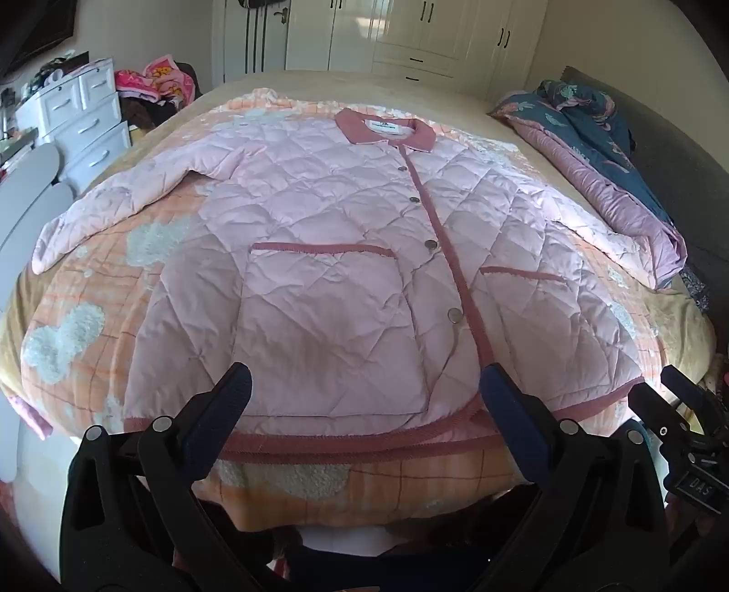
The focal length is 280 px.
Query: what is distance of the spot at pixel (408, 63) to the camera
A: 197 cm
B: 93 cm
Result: A
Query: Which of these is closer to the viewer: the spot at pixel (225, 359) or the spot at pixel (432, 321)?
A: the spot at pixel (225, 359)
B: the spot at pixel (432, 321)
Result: A
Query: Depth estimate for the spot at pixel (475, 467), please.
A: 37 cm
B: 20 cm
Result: B
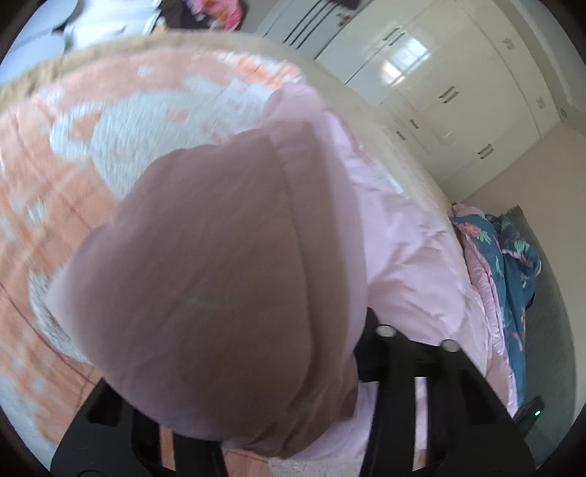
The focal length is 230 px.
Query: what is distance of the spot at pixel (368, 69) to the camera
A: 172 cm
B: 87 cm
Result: A
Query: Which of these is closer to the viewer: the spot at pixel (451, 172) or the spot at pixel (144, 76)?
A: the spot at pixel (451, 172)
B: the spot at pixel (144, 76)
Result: B
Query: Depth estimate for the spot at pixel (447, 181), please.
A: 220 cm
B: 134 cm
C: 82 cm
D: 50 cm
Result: A
